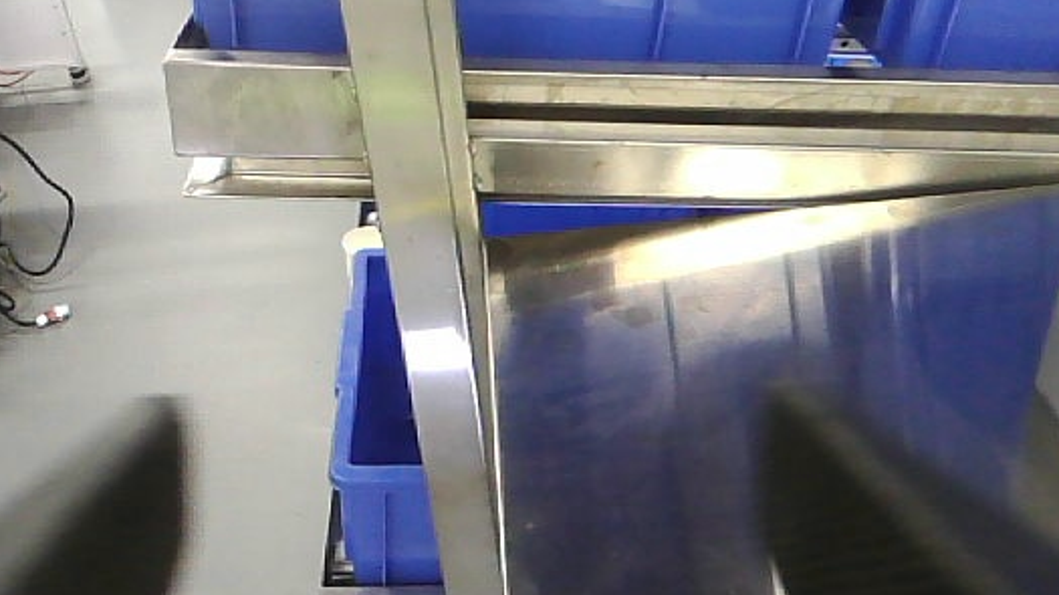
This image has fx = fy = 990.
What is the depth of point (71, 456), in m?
0.096
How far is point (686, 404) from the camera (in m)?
0.503
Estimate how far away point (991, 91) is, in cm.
66.5
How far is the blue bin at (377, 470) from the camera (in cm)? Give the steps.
Actual span ≈ 29.0 cm
Edges: (348, 312), (398, 584)
Apparent span = √((398 - 348)² + (584 - 312)²) = 277 px
Distance = focal length × actual span / apparent span = 990 × 29.0 / 277 = 103.6 cm
